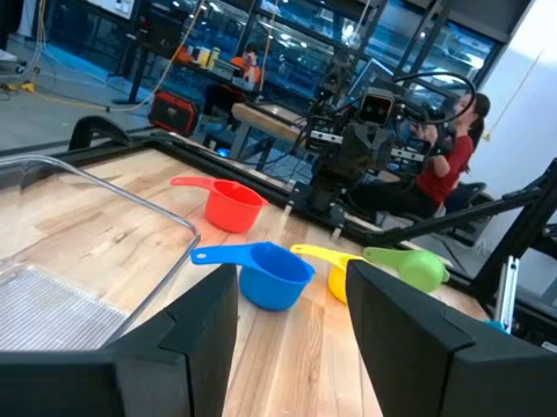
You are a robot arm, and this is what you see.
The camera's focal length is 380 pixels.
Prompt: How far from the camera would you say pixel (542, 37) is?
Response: Pixel (542, 37) sits about 3.86 metres away.

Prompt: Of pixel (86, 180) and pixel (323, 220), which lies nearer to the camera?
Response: Pixel (86, 180) is nearer the lens.

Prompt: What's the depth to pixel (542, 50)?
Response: Looks like 3.88 metres.

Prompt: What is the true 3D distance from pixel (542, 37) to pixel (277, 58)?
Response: My estimate is 2.62 metres.

